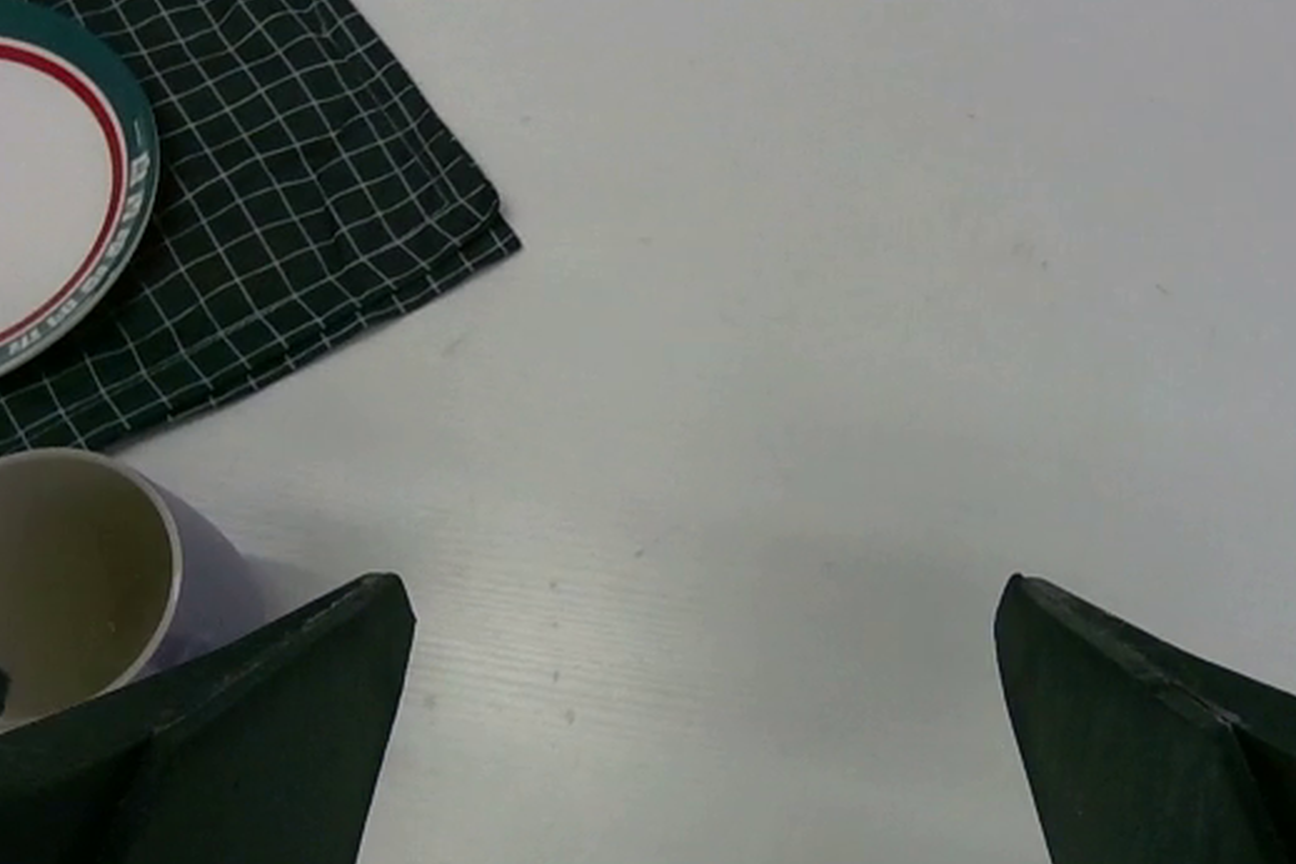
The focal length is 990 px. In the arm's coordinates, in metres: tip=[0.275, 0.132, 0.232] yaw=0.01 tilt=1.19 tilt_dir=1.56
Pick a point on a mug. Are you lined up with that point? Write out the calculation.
Mug: at (43, 575)
Going straight down, the gripper lands at: (667, 719)
Error right in the image ≈ -0.208 m
Error up in the image ≈ 0.040 m
Image right, in the arm's axes = (cos(yaw), sin(yaw)) = (cos(0.01), sin(0.01)) = (1.000, 0.010)
Image up, in the arm's axes = (-sin(yaw), cos(yaw)) = (-0.010, 1.000)
Move = error right × image right + error up × image up = -0.208 × (1.000, 0.010) + 0.040 × (-0.010, 1.000) = (-0.208, 0.038) m
Target = tip + move = (0.275, 0.132) + (-0.208, 0.038) = (0.067, 0.170) m
Length of the move = √((-0.208)² + 0.038²) = 0.211 m
Lined up (within 0.02 m)? 0.211 ≥ 0.02, so no
